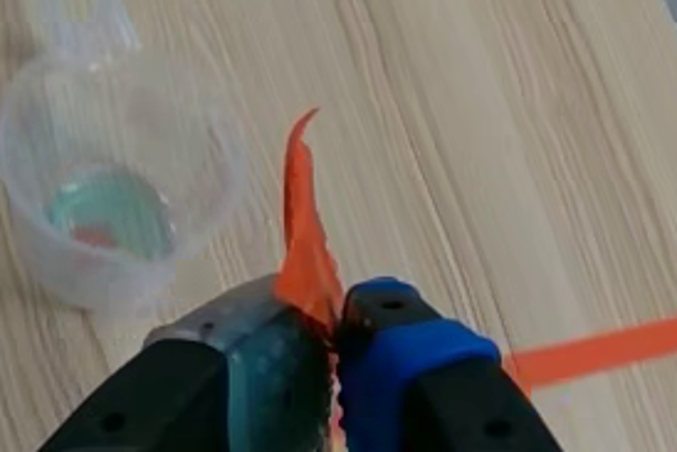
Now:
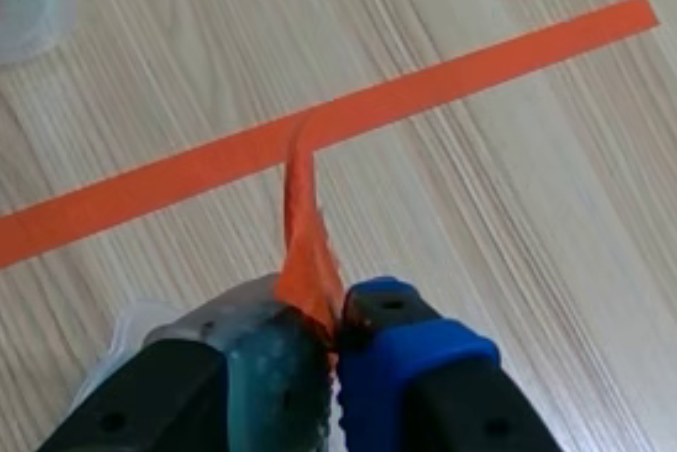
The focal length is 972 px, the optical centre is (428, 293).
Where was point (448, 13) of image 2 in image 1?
[525, 305]
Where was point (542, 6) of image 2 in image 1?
[614, 308]
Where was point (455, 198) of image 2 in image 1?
out of view
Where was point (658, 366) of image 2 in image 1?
out of view
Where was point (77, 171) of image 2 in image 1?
hidden
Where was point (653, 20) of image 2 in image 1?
out of view
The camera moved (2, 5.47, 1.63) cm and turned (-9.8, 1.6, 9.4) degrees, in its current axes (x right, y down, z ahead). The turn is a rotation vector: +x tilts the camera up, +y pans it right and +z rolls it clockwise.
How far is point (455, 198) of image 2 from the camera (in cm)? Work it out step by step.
In image 1: out of view, so can't triangulate
Estimated depth ≈ 46.4 cm
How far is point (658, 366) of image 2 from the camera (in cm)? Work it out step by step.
In image 1: out of view, so can't triangulate
Estimated depth ≈ 48.1 cm
